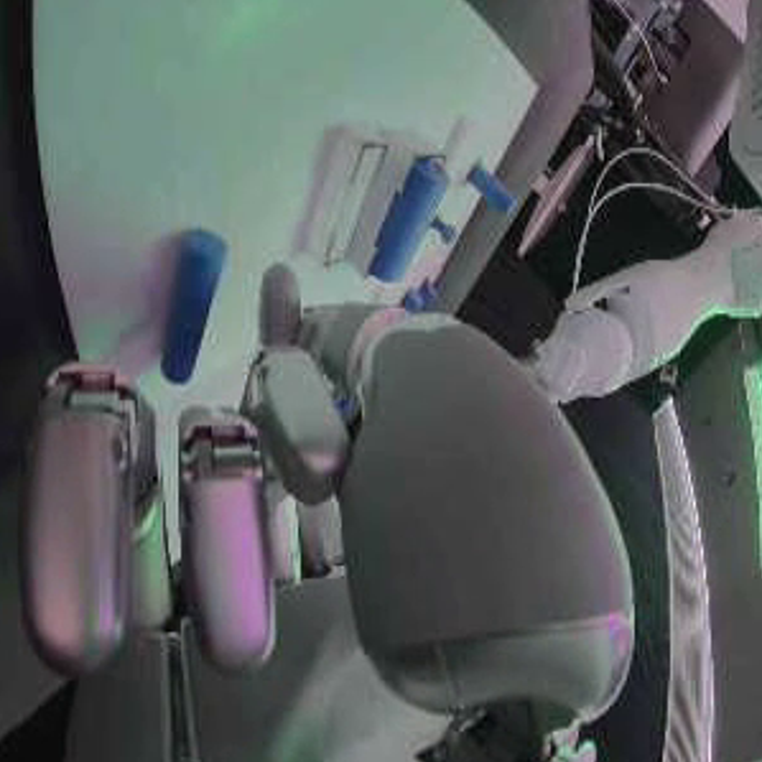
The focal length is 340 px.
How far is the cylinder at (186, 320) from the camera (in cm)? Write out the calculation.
Real span ≈ 5.3 cm
Edges: (174, 384), (204, 231)
Apparent span = sqrt((204 - 174)^2 + (384 - 231)^2) = 156 px
Distance from the camera = focal length * real span / apparent span = 340 * 5.3 / 156 = 11.6 cm
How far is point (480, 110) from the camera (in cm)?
21.4
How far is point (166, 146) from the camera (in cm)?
8.2
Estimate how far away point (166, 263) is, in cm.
10.8
